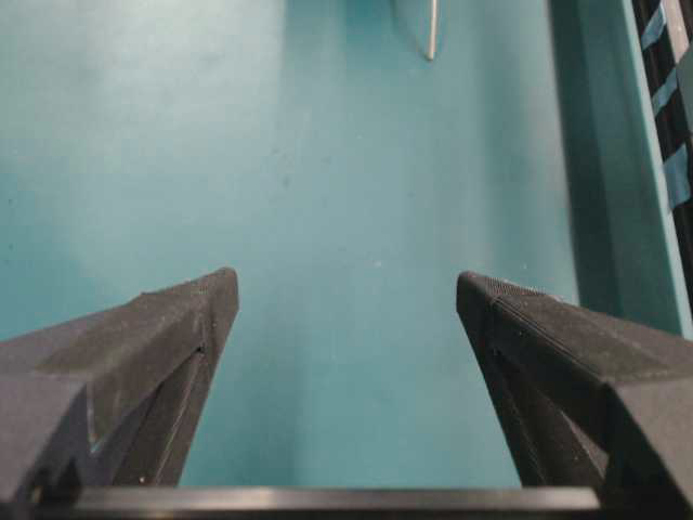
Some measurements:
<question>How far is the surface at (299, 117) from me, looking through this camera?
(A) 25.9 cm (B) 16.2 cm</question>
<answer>A</answer>
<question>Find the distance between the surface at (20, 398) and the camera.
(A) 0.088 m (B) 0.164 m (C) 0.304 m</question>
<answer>A</answer>
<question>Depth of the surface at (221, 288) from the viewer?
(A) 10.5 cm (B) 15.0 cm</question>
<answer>B</answer>
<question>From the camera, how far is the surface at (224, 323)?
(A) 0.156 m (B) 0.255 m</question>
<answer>A</answer>
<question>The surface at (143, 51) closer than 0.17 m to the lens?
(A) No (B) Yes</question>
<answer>A</answer>
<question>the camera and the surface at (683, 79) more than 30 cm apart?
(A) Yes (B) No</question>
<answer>B</answer>
